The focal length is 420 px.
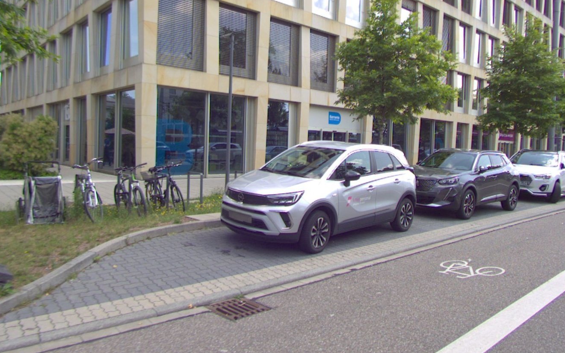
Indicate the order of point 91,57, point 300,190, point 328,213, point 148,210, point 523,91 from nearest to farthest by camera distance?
point 300,190, point 328,213, point 148,210, point 91,57, point 523,91

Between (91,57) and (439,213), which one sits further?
(91,57)

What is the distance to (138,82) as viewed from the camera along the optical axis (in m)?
15.3

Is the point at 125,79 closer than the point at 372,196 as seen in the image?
No

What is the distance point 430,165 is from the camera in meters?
10.7

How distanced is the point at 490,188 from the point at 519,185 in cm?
193

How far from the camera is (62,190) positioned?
802 cm

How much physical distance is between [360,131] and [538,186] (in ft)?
39.8

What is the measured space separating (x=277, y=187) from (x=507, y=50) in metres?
22.7

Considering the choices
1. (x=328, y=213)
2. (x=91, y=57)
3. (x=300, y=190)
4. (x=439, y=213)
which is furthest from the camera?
(x=91, y=57)

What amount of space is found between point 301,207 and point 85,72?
62.5ft

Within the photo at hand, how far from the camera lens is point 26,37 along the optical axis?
23.0 ft

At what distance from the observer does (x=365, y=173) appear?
7242 mm

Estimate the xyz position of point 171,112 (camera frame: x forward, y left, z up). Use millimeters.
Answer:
(24456, 6500, 3613)

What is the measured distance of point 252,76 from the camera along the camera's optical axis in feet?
62.6

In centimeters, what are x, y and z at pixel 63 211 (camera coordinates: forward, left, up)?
(785, 412, -64)

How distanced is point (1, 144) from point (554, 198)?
18477 mm

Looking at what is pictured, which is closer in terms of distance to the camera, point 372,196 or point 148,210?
point 372,196

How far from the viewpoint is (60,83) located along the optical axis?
23.3m

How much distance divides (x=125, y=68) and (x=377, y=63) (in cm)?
956

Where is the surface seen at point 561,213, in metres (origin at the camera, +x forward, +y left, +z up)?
(11.37, -7.19, -0.91)

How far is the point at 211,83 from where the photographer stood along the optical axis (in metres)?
17.2

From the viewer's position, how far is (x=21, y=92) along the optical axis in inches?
1231
